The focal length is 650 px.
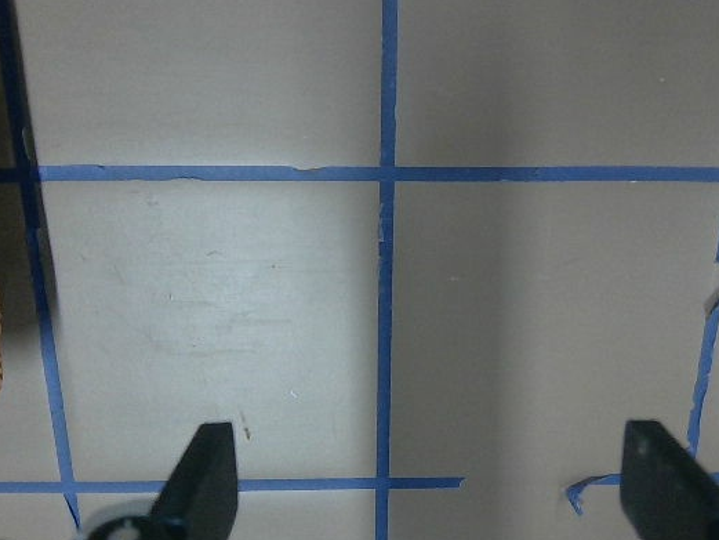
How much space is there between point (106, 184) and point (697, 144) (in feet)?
1.294

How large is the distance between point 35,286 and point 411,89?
289 millimetres

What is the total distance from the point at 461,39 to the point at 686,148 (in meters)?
0.169

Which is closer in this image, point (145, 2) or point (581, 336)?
point (145, 2)

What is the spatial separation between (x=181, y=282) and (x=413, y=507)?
246 mm

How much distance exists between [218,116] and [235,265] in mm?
100

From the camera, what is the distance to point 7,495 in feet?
1.622

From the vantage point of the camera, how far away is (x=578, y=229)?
442 millimetres

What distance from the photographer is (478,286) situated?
453 mm

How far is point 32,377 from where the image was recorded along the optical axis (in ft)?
1.538

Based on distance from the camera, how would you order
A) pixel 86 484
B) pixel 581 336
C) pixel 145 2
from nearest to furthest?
pixel 145 2 → pixel 581 336 → pixel 86 484

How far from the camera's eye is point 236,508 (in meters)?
0.145

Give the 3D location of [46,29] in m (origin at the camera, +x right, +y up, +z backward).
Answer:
(-0.194, 0.149, -0.407)

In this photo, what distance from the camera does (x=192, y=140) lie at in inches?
16.75

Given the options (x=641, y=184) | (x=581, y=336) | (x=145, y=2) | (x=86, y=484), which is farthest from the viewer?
(x=86, y=484)

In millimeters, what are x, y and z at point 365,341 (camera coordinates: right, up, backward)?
(4, -52, -463)

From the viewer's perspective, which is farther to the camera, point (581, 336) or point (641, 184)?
point (581, 336)

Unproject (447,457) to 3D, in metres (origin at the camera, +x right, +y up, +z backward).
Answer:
(0.067, -0.143, -0.488)

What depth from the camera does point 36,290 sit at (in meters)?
0.451

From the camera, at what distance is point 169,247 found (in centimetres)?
44.4

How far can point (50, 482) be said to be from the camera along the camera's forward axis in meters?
0.492

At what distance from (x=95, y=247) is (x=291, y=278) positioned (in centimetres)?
13.3
